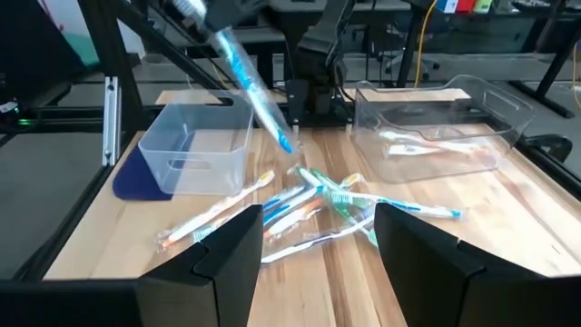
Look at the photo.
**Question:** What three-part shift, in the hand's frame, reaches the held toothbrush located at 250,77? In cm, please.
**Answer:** Left 5.2 cm, up 3.5 cm, forward 17.1 cm.

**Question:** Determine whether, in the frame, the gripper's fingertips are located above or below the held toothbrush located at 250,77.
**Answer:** Below.

